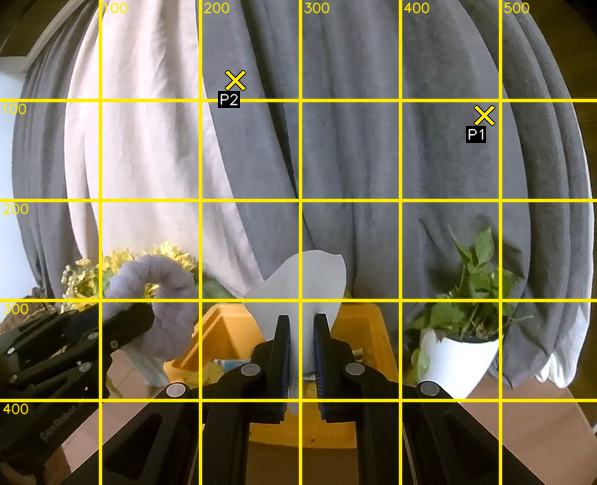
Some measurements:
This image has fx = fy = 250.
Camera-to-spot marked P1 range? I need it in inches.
9.6 inches.
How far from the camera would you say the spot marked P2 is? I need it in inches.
13.1 inches.
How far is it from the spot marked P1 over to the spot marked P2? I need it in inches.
15.3 inches.
